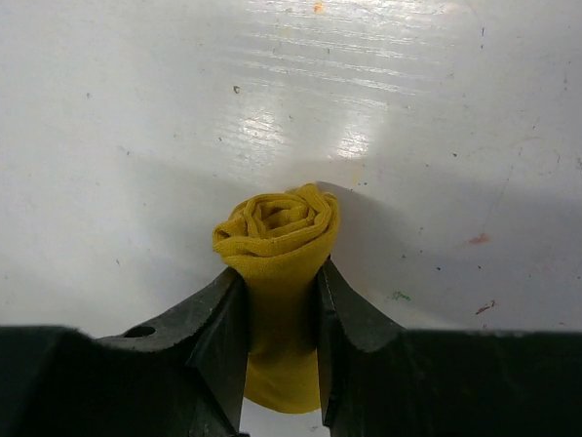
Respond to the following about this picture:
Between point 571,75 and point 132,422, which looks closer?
point 132,422

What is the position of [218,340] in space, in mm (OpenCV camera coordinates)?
(-15, 26, 83)

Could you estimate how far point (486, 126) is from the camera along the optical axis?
11.3cm

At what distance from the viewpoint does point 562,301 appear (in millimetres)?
123

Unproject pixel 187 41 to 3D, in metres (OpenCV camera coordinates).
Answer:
(-0.041, -0.070, 0.150)

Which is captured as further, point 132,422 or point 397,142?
point 397,142

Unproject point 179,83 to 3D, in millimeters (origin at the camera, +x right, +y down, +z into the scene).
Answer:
(-46, -56, 160)

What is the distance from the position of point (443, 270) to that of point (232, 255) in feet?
0.25

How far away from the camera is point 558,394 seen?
0.098ft

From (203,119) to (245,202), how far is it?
45mm

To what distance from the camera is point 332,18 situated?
121 mm

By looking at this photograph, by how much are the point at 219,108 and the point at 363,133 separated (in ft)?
0.20

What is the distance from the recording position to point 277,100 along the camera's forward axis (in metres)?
0.14

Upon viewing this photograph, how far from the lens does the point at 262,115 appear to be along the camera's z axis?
0.484 feet

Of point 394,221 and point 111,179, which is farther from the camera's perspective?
point 111,179

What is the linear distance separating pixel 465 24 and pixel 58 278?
0.29 metres

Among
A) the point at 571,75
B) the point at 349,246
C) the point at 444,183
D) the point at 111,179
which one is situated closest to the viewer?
the point at 571,75

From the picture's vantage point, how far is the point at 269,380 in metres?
0.14

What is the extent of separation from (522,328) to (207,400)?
11.4 centimetres

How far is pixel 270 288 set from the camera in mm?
119

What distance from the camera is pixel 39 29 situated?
18.6 centimetres

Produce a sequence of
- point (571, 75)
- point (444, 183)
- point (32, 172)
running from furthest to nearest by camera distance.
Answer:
point (32, 172)
point (444, 183)
point (571, 75)

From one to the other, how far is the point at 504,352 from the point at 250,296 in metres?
0.10
